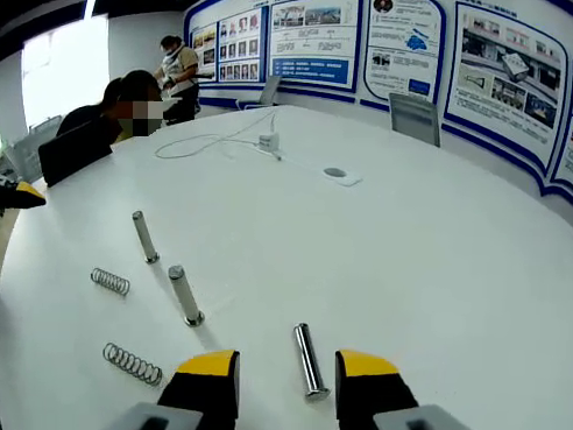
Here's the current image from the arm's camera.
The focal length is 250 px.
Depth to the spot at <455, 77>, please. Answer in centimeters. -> Around 133.3 cm.
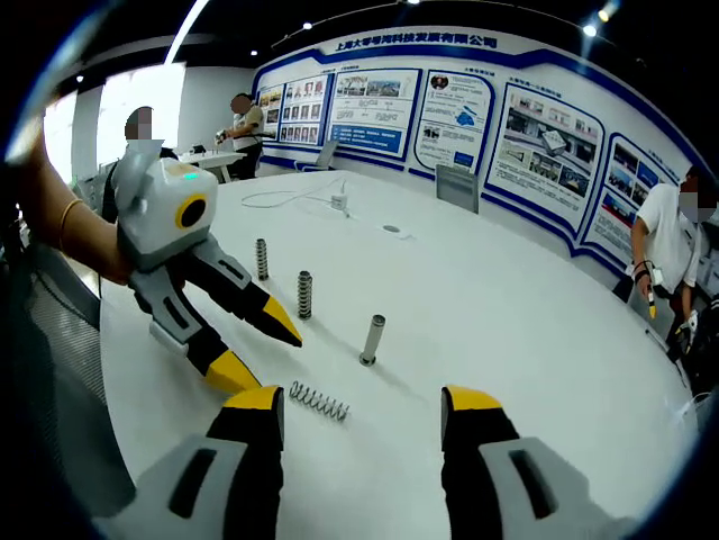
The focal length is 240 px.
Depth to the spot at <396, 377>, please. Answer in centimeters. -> Around 21.8 cm.
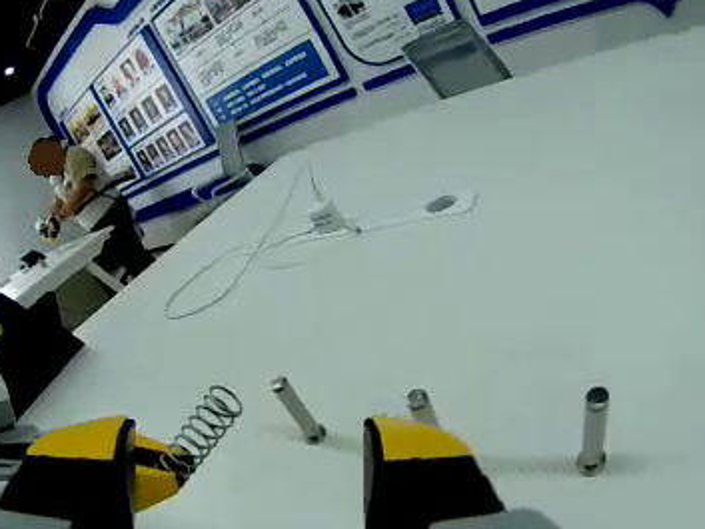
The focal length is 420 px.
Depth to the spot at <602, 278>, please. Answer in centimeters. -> Around 28.8 cm.
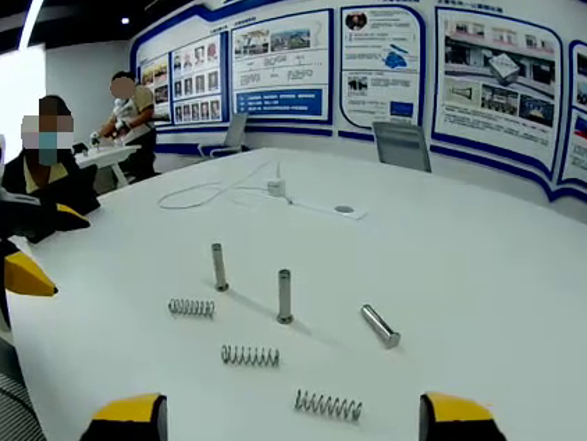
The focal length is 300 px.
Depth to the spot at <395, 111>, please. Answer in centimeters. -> Around 208.1 cm.
